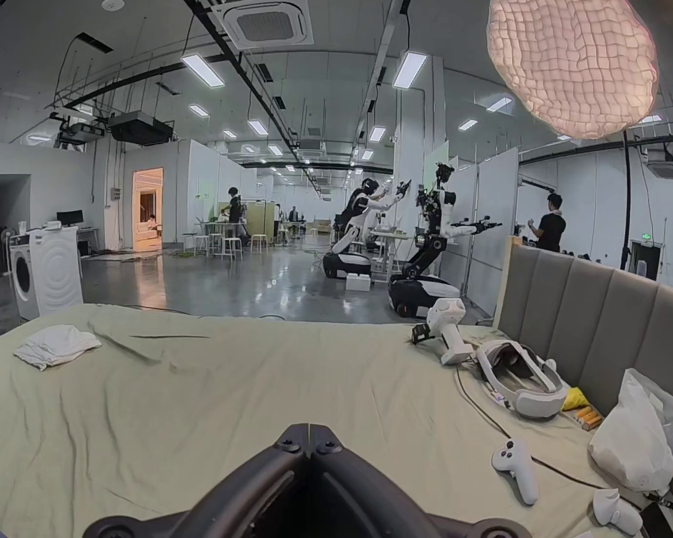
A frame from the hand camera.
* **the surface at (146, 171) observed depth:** 5.93 m.
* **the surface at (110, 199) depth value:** 5.44 m.
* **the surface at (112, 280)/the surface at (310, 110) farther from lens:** The surface at (310, 110).
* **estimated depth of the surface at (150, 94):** 4.84 m.
